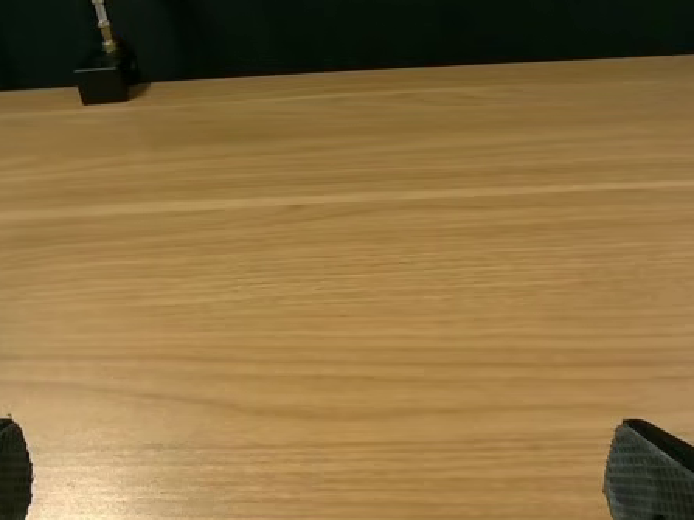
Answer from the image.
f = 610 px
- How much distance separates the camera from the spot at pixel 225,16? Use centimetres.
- ~66.0 centimetres
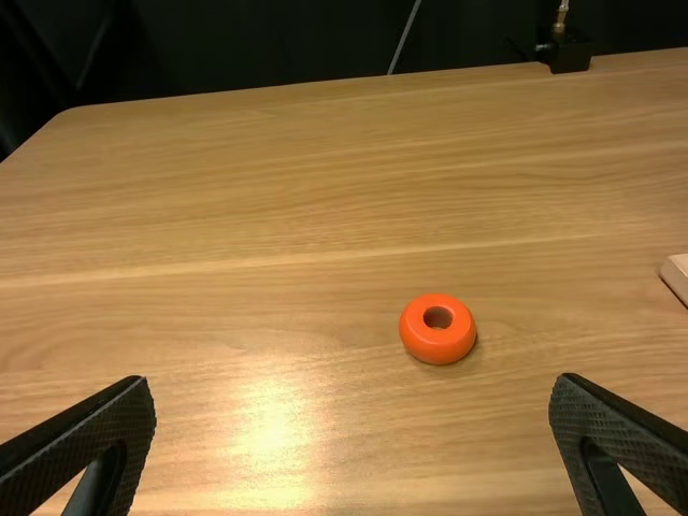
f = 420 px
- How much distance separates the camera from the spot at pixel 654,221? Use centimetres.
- ~31.0 centimetres
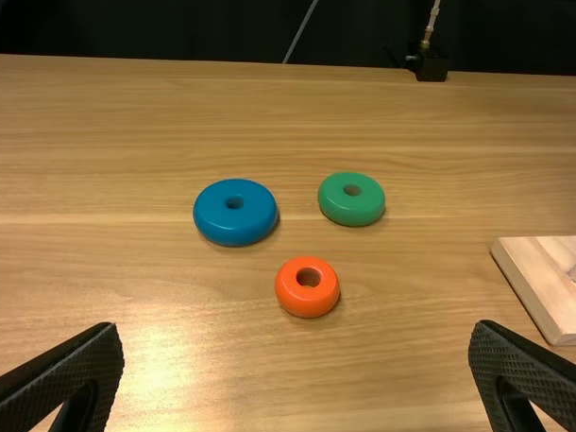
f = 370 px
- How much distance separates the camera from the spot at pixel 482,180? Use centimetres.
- ~37.4 centimetres
